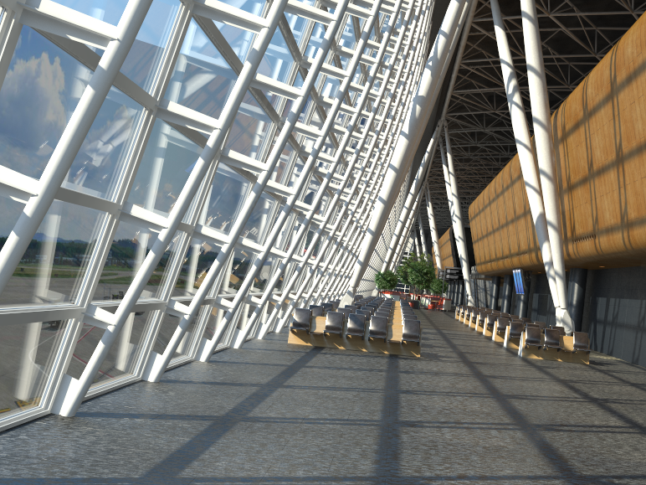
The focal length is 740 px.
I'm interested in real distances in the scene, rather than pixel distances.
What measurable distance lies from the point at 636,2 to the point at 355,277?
81.5 ft

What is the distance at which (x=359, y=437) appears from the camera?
7822 millimetres

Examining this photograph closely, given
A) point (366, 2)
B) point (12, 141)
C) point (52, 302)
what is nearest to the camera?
point (12, 141)

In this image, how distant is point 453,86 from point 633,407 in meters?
37.3

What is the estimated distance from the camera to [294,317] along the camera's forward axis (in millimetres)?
18110

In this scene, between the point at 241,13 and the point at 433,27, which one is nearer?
the point at 241,13

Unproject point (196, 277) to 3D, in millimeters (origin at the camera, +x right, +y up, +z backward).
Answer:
(-1976, -557, -11625)

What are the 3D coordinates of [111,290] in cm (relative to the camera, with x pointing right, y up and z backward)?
(-237, -54, -840)

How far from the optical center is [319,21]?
34.0 ft

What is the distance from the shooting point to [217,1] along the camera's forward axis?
772cm

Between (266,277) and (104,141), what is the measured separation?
10.8 metres

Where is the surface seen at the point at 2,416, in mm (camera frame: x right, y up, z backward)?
(-2948, -1605, -6833)

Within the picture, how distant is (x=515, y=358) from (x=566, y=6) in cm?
2665

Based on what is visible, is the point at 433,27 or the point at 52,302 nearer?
the point at 52,302

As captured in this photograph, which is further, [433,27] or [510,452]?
[433,27]

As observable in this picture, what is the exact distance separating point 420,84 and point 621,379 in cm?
1181

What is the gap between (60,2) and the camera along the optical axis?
5576mm

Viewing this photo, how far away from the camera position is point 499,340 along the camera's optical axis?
2651 cm

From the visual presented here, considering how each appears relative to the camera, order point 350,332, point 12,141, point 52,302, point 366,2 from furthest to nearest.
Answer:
point 350,332, point 366,2, point 52,302, point 12,141

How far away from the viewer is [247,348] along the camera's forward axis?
51.7ft

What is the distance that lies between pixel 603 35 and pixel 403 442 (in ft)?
135

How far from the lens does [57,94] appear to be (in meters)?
5.94

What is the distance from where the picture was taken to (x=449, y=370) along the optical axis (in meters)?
15.3
